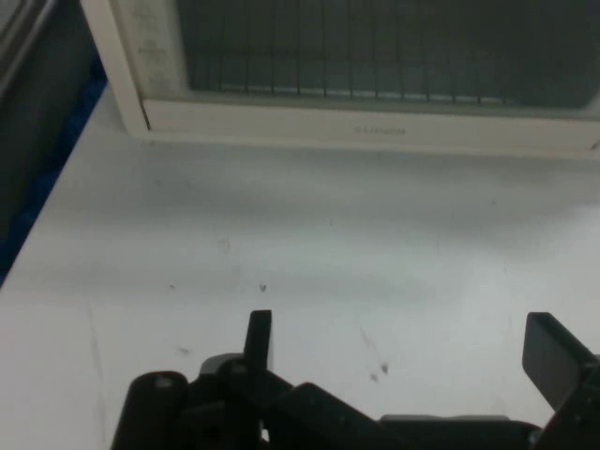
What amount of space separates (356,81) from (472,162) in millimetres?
163

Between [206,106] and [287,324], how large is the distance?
0.192m

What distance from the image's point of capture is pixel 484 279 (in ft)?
1.670

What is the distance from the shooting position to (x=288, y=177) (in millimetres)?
534

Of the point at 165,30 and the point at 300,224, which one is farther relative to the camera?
the point at 300,224

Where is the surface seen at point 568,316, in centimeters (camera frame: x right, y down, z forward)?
(23.5, 8.1, 50.2)

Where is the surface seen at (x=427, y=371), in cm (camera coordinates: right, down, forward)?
(10.5, 12.3, 47.3)

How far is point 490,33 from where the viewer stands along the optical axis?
43.0 centimetres

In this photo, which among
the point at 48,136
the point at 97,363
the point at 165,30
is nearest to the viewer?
the point at 165,30

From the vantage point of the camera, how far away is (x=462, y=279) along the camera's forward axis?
0.507m

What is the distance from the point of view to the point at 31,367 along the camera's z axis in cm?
44.9

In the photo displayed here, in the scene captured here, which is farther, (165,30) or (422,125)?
(422,125)

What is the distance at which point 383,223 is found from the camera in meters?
0.523

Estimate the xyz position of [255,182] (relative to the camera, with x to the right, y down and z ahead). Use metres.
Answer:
(-0.042, -0.039, 0.529)

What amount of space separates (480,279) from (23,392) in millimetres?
388

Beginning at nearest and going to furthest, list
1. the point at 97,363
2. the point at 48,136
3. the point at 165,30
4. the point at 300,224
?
the point at 165,30 < the point at 97,363 < the point at 300,224 < the point at 48,136

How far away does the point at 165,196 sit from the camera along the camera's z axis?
0.515m

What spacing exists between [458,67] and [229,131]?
0.644 ft

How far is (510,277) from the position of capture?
0.512m

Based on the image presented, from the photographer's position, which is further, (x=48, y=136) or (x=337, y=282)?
(x=48, y=136)

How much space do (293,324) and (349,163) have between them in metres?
0.167

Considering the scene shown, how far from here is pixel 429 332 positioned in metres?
0.486

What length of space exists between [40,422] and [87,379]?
4.4 centimetres
